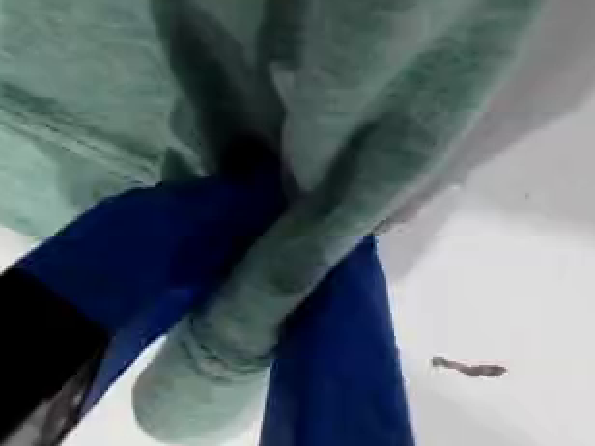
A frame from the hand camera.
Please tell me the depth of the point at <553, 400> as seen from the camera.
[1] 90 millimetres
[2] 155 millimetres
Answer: [2]
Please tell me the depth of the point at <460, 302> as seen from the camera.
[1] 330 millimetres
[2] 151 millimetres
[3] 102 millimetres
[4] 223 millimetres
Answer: [2]
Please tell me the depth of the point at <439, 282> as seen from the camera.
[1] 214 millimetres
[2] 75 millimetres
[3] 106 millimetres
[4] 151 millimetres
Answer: [4]
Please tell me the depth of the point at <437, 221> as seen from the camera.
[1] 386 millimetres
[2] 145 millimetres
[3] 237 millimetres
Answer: [2]
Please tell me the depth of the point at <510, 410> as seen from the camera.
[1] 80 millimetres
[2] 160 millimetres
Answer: [2]
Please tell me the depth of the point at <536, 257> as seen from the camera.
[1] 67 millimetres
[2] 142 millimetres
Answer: [2]
